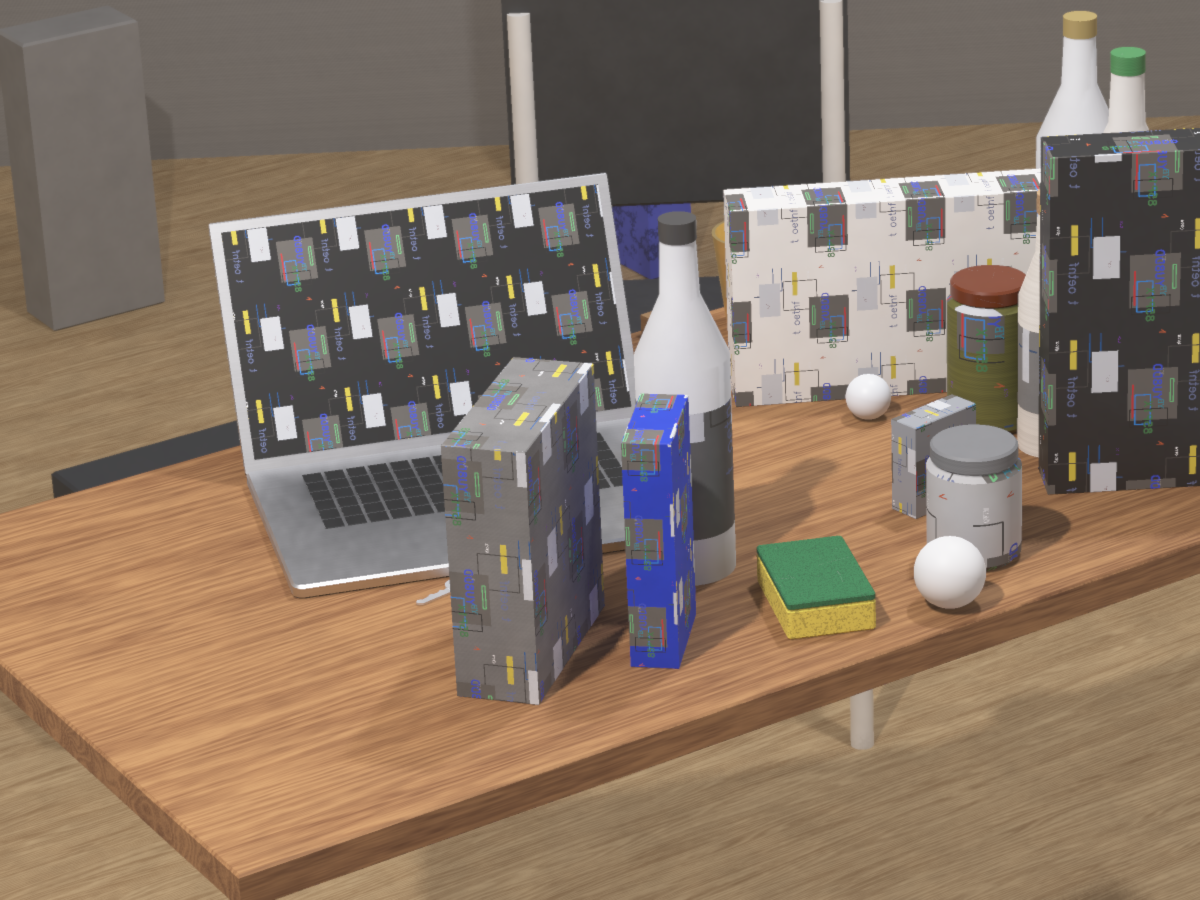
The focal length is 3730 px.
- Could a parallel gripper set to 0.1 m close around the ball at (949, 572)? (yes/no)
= yes
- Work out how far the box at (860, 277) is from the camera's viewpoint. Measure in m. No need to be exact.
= 3.3
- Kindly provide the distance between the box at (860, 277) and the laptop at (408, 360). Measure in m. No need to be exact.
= 0.4
